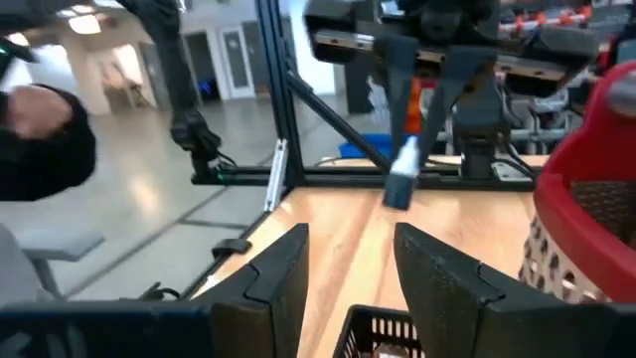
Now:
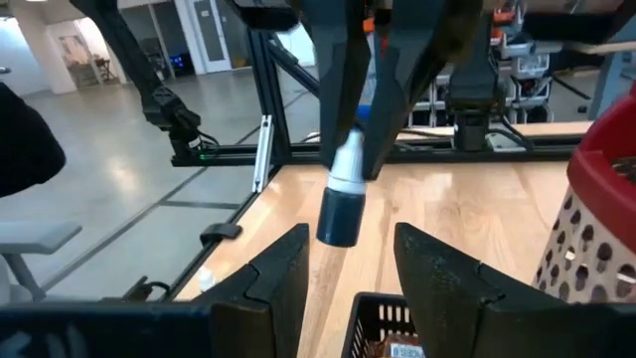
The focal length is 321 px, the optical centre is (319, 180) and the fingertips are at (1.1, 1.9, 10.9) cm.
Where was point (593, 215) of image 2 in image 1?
[552, 239]
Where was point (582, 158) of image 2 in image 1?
[543, 181]
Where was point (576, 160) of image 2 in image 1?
[539, 183]
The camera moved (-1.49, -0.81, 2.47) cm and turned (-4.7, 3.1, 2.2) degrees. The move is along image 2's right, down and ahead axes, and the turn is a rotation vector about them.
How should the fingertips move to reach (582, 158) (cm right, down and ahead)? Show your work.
Match in image 1: (543, 181)
Lens distortion: small
Corrected for the turn = (543, 181) rotated by (4.7, -3.1, -2.2) degrees = (518, 147)
Shift in x = 518 - 582 = -64 px
Pixels from centre = 518 - 319 = 199 px
Depth = (focal length * move right - pixels from centre * move ahead) / shift = (321 * (-1.49) - 199 * 2.47) / (-64) = (-478.29 - 491.53) / (-64) = -969.82 / (-64) = 15.2 cm
Right of the camera: about 12.7 cm
Down from the camera: about -1.0 cm
Offset = (right, down, depth) - fingertips = (12.7, -1.0, 15.2) - (1.1, 1.9, 10.9) = (11.6, -2.9, 4.3) cm
Between the fingers? no
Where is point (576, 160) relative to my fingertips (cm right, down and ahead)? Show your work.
Match in image 1: (539, 183)
Lens distortion: small
Corrected for the turn = (539, 183) rotated by (4.7, -3.1, -2.2) degrees = (515, 149)
Shift in x = 515 - 576 = -61 px
Pixels from centre = 515 - 319 = 196 px
Depth = (focal length * move right - pixels from centre * move ahead) / shift = (321 * (-1.49) - 196 * 2.47) / (-61) = (-478.29 - 484.12) / (-61) = -962.41 / (-61) = 15.8 cm
Right of the camera: about 12.9 cm
Down from the camera: about -1.0 cm
Offset = (right, down, depth) - fingertips = (12.9, -1.0, 15.8) - (1.1, 1.9, 10.9) = (11.8, -2.9, 4.9) cm
Between the fingers? no
